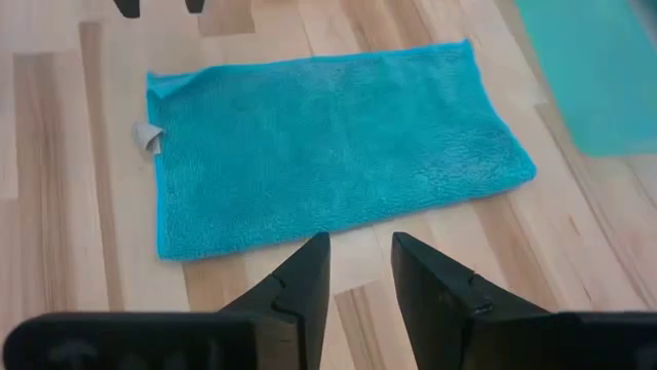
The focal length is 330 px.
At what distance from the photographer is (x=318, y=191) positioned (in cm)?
24.0

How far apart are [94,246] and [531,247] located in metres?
0.309

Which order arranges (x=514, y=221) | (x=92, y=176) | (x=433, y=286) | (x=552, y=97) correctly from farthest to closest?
(x=552, y=97) > (x=514, y=221) > (x=92, y=176) > (x=433, y=286)

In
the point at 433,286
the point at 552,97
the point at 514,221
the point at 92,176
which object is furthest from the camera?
the point at 552,97

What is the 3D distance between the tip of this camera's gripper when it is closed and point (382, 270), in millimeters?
132

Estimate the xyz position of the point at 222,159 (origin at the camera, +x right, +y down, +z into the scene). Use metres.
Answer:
(-0.076, -0.019, 0.236)

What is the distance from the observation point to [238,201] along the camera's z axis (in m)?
0.227

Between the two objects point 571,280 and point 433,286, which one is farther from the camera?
point 571,280

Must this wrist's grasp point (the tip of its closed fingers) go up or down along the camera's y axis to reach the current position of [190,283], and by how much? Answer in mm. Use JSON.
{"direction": "down", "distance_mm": 41}

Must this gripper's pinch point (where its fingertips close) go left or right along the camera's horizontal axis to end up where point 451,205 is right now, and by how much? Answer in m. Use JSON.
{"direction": "right", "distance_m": 0.085}

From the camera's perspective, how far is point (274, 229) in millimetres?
224

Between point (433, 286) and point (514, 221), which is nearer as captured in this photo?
point (433, 286)

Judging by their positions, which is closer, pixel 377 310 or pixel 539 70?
pixel 377 310

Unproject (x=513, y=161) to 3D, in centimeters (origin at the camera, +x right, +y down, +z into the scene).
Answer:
(15.7, -2.1, 28.2)

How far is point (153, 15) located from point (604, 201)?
1.363ft

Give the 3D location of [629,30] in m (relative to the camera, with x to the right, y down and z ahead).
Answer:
(0.346, -0.180, 0.381)

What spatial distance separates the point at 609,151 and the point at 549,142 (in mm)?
64

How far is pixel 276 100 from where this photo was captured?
0.261 meters

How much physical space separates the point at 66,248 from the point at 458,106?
0.310 m

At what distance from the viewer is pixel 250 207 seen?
0.745 feet

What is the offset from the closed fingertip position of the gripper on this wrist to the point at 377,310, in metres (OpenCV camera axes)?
(0.021, 0.064, 0.113)

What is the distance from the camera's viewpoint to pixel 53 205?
0.680 feet

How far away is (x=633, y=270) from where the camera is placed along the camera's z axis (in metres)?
0.270

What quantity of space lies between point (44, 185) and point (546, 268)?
35.9cm

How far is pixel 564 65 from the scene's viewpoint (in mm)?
338

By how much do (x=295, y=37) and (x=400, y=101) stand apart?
0.107 meters

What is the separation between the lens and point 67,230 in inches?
8.00
